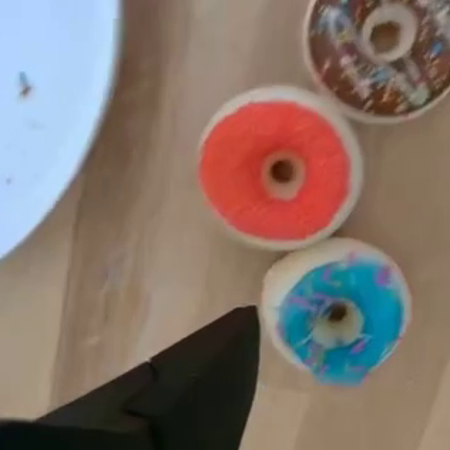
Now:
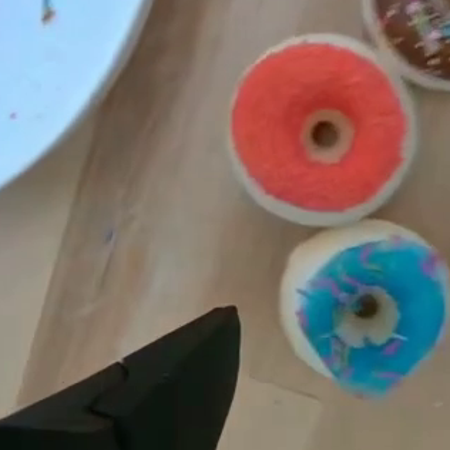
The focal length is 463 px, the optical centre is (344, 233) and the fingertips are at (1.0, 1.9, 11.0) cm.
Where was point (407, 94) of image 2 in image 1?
[351, 131]
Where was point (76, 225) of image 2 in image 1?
[76, 269]
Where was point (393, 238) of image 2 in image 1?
[350, 257]
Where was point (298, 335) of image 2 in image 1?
[280, 343]
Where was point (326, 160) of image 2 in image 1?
[285, 196]
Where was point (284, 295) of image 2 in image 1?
[265, 310]
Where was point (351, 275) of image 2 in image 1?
[317, 291]
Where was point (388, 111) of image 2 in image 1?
[332, 151]
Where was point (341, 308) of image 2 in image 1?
[313, 318]
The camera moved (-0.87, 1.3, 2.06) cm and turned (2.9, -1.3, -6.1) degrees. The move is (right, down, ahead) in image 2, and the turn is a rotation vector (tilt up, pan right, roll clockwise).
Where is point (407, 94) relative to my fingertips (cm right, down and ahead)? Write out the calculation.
In image 1: (351, 131)
Lens distortion: small
With the camera's turn undone = (351, 131) rotated by (-2.9, 1.3, 6.1) degrees = (371, 157)
Parallax in y = 157 - 94 = 63 px
Pixels from centre = 157 - 233 = -76 px
Depth = (focal length × move down - pixels from centre × move ahead) / parallax = (463 × 1.3 - (-76) × 2.06) / 63 = (601.9 - (-156.56)) / 63 = 758.46 / 63 = 12.0 cm
Right of the camera = (x - centre x) × depth / focal length = (407 - 344) × 12.0 / 463 = 1.6 cm
Down from the camera = (y - centre y) × depth / focal length = (94 - 233) × 12.0 / 463 = -3.6 cm
From the fingertips = (right, down, depth) - fingertips = (1.6, -3.6, 12.0) - (1.0, 1.9, 11.0) = (0.6, -5.5, 1.0) cm
Between the fingers? no
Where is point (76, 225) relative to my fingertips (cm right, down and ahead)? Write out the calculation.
In image 1: (76, 269)
Lens distortion: small
With the camera's turn undone = (76, 269) rotated by (-2.9, 1.3, 6.1) degrees = (85, 264)
Parallax in y = 264 - 225 = 39 px
Pixels from centre = 264 - 233 = 31 px
Depth = (focal length × move down - pixels from centre × move ahead) / parallax = (463 × 1.3 - 31 × 2.06) / 39 = (601.9 - 63.86) / 39 = 538.04 / 39 = 13.8 cm
Right of the camera = (x - centre x) × depth / focal length = (76 - 344) × 13.8 / 463 = -8.0 cm
Down from the camera = (y - centre y) × depth / focal length = (225 - 233) × 13.8 / 463 = -0.2 cm
From the fingertips = (right, down, depth) - fingertips = (-8.0, -0.2, 13.8) - (1.0, 1.9, 11.0) = (-9.0, -2.1, 2.8) cm
Between the fingers? no
